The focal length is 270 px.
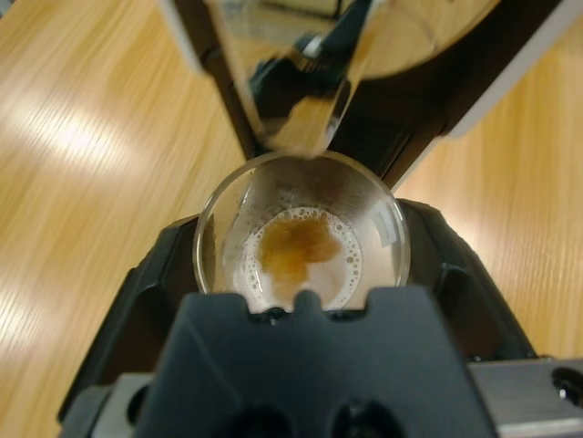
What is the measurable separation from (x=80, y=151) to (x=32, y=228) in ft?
0.23

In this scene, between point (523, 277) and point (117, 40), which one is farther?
point (117, 40)

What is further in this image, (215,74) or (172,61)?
(172,61)

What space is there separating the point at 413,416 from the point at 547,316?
0.727 feet

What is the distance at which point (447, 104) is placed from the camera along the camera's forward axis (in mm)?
82

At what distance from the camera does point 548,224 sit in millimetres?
205

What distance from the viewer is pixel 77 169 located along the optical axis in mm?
210

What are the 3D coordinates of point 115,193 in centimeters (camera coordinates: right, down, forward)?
(-13.9, -3.2, 20.5)

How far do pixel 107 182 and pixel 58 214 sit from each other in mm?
42

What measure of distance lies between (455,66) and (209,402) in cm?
9.4

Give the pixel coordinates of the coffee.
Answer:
(296, 248)

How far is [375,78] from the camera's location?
0.08m

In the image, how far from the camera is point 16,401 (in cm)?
16.9

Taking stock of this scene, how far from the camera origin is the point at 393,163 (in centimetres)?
11.6

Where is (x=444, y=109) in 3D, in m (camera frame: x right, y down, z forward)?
(0.046, -0.039, 0.084)

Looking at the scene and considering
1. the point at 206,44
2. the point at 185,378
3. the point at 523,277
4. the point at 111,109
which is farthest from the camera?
the point at 111,109

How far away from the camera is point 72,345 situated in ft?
0.59

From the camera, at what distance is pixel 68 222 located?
0.20 m
